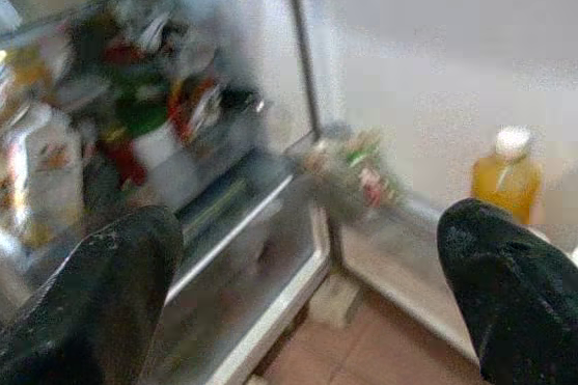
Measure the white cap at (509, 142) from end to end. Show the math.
Physical size ≈ 3.0 cm
Opposite edges: (496, 141), (529, 145)
Size in the image = √((529 − 496)² + (145 − 141)²) = 33 px
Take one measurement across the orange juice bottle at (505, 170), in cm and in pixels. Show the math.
Physical size ≈ 6.2 cm
Opposite edges: (477, 162), (539, 180)
Size in the image = √((539 − 477)² + (180 − 162)²) = 65 px
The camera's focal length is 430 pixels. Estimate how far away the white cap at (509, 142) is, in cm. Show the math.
Depth = focal length × physical size ÷ size in the image = 430 × 3.0 ÷ 33 = 39.1 cm
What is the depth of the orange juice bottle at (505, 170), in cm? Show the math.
Depth = focal length × physical size ÷ size in the image = 430 × 6.2 ÷ 65 = 41.0 cm
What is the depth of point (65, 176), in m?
0.591
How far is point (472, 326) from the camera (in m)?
0.086
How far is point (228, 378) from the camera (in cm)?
81.9
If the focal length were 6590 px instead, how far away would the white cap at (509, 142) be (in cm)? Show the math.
Depth = focal length × physical size ÷ size in the image = 6590 × 3.0 ÷ 33 = 599.1 cm
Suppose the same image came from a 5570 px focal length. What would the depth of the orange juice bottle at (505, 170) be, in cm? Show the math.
Depth = focal length × physical size ÷ size in the image = 5570 × 6.2 ÷ 65 = 531.3 cm
